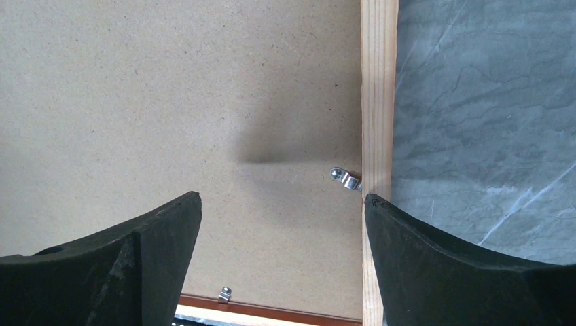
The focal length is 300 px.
depth of point (529, 124): 14 cm
more distant: point (22, 24) or point (68, 172): Point (68, 172)
camera-to-point (337, 189) distance: 17 cm
point (229, 272) camera range: 23 cm
measured distance point (229, 272) to point (316, 220): 9 cm
depth of point (316, 220): 19 cm
point (61, 204) camera range: 24 cm
